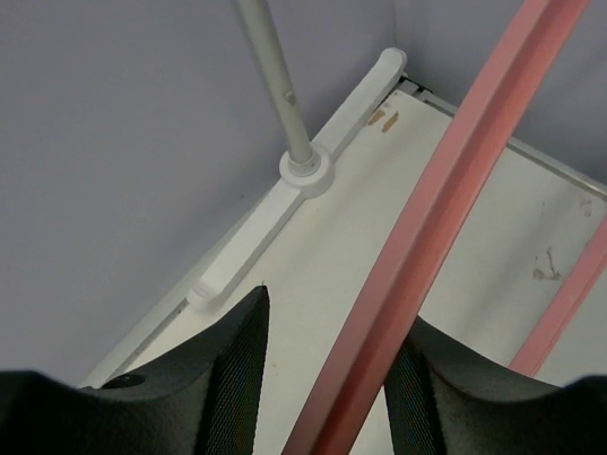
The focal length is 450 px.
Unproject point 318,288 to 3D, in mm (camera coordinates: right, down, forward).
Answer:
(15, 62, 454)

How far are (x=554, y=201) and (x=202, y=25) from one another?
0.365m

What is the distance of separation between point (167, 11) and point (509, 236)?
35.8cm

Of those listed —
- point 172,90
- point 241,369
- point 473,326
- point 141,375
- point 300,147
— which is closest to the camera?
point 141,375

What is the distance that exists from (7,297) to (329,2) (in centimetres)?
38.6

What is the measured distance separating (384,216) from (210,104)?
0.209 metres

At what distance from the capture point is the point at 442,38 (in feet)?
1.631

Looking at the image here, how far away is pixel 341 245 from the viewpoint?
46.9cm

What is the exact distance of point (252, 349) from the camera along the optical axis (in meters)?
0.123

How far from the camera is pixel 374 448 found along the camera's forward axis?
1.235 feet

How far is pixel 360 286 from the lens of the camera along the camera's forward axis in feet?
1.460

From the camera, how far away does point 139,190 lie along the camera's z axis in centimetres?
38.6

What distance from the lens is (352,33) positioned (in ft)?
1.606

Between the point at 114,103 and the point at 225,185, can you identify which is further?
the point at 225,185

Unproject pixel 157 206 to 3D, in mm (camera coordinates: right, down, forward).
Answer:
(-132, -19, 412)

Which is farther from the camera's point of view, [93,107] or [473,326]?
[473,326]

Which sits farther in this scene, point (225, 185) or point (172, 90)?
point (225, 185)

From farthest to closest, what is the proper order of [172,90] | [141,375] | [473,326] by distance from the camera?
[473,326] → [172,90] → [141,375]

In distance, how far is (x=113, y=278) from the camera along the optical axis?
422 millimetres

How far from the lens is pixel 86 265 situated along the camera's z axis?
0.392m

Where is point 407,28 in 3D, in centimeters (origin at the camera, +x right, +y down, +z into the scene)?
(12.4, -23.8, 52.8)

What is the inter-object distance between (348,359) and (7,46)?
27.4 centimetres

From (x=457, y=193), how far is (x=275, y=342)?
364 millimetres
